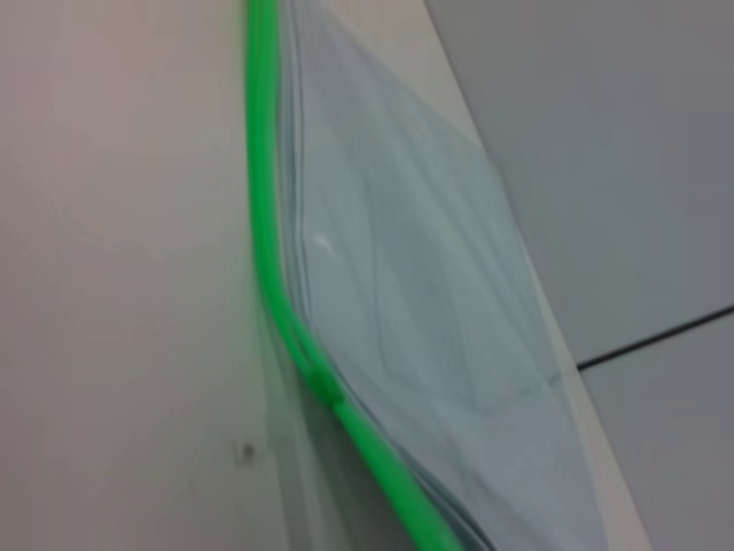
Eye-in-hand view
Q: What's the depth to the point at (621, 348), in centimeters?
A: Somewhere near 44.2cm.
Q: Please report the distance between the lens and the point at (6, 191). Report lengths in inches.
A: It's roughly 6.8in from the lens.
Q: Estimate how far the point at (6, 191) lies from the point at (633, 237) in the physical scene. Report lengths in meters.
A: Looks like 0.367m.
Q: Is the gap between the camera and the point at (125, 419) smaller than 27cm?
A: yes
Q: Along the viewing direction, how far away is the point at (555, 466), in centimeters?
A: The depth is 36.5cm.
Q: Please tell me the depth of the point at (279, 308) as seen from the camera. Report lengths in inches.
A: Somewhere near 9.2in.
